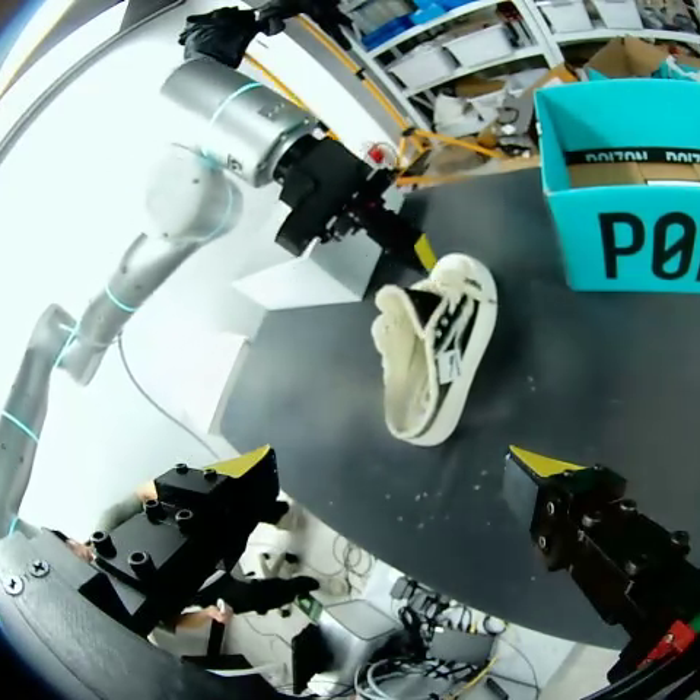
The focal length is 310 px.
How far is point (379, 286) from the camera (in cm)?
56.4
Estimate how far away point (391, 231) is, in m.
0.296
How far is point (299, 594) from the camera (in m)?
1.018
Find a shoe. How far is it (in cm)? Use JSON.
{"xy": [430, 328], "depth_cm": 32.3}
